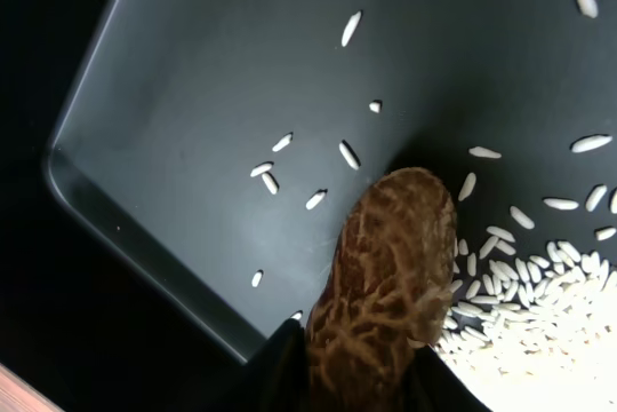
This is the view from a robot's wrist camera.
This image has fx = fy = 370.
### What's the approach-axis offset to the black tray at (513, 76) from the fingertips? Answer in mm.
6 mm

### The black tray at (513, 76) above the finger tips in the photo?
yes

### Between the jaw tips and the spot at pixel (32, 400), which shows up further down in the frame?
the spot at pixel (32, 400)

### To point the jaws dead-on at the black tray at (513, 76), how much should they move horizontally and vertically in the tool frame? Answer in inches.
right by 1.3 in, then up by 2.5 in

